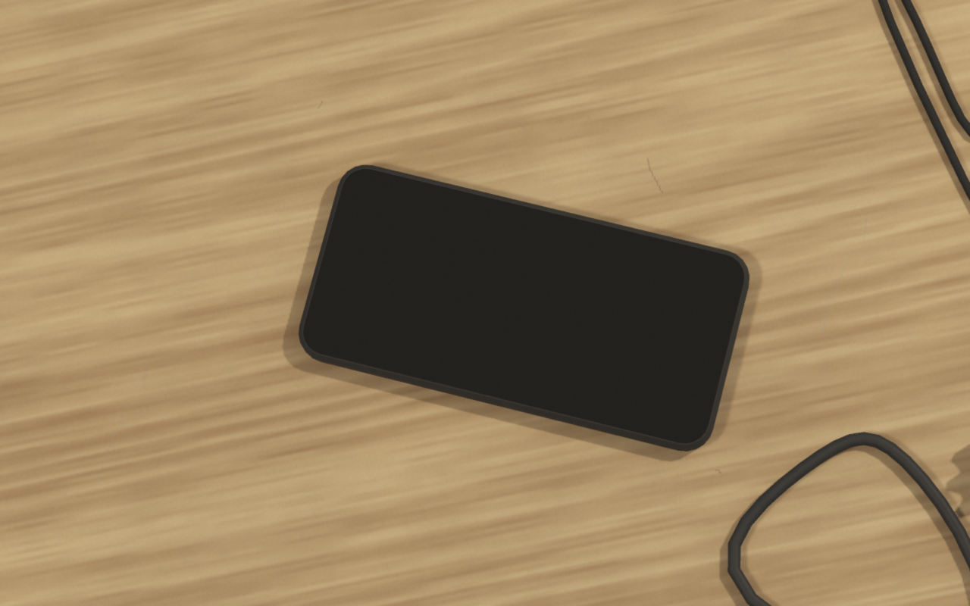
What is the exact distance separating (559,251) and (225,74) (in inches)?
5.74

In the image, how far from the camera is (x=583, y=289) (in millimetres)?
1060

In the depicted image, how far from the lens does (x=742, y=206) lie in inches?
42.15

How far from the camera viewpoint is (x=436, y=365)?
1.058 m

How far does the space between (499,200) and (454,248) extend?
0.025m

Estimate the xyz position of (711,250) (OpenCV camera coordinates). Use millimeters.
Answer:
(83, -19, 1060)

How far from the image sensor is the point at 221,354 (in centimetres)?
107.3

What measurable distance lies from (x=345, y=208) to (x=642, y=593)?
0.179m

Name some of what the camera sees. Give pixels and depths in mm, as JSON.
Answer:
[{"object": "phone", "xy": [525, 307], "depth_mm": 1060}]

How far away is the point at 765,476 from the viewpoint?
1.051 metres

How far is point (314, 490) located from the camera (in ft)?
3.480

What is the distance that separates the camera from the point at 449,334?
3.478 ft

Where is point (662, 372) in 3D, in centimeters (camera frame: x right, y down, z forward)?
(6.5, 2.5, 105.2)

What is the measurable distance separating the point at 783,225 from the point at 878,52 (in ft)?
0.247

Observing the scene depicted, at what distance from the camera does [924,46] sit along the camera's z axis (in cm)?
107.5
